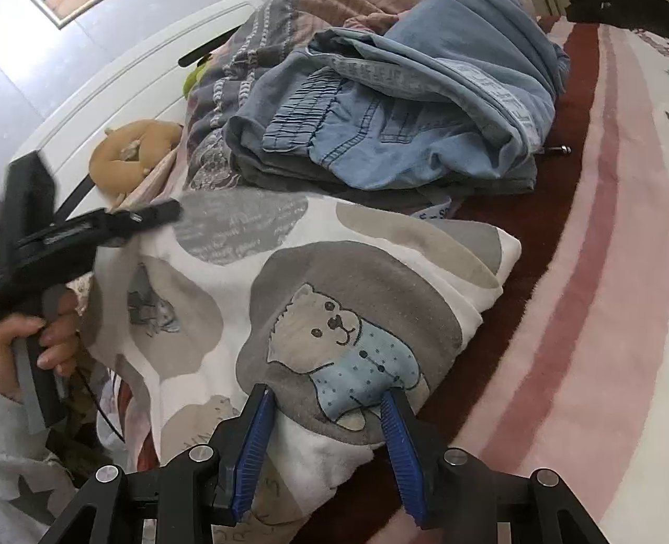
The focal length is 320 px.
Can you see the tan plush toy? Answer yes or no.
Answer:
yes
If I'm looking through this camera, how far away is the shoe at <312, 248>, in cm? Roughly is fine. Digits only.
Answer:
shoe not found
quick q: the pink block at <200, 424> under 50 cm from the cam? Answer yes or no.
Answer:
pink block not visible
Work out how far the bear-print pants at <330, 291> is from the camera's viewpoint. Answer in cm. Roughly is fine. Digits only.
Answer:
13
